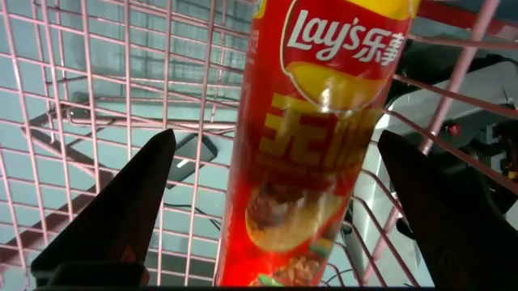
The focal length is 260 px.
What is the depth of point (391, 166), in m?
0.12
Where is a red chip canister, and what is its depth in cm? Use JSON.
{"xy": [316, 145], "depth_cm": 10.4}
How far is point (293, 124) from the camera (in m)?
0.10
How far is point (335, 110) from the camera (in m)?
0.10
